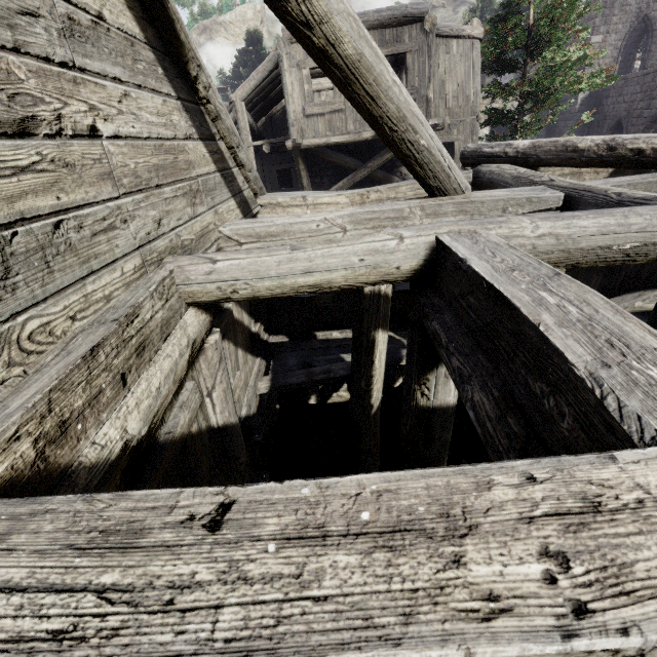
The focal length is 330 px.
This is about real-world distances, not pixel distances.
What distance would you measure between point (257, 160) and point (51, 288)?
16.4 m

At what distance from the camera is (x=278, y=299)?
7.34m

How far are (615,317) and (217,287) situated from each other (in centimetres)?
249

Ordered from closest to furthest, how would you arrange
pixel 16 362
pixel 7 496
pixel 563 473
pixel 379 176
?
pixel 563 473 → pixel 7 496 → pixel 16 362 → pixel 379 176

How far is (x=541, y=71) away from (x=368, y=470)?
15650mm

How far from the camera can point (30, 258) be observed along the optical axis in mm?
1560

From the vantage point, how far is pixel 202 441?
3186 millimetres

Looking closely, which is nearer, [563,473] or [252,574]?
[252,574]

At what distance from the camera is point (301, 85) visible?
34.9 feet

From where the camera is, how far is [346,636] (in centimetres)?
61

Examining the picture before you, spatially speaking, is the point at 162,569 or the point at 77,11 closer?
the point at 162,569

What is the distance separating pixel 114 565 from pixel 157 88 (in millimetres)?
3584

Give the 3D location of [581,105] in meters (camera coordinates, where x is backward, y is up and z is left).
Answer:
(-22.73, 15.45, -17.51)

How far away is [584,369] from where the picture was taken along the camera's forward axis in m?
1.22

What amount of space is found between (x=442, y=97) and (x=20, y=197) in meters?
14.9

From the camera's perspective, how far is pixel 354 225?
398cm

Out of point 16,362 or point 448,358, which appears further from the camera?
point 448,358

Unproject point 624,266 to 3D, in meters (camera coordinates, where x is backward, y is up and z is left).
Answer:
(-7.19, 1.36, -6.48)

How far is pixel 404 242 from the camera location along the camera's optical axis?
258cm

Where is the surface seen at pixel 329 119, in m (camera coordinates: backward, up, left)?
(-11.04, 7.02, -0.02)

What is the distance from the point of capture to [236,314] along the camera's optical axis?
503 centimetres

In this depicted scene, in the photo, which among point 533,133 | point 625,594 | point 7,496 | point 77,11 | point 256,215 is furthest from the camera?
point 533,133

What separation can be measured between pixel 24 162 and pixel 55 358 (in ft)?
3.14
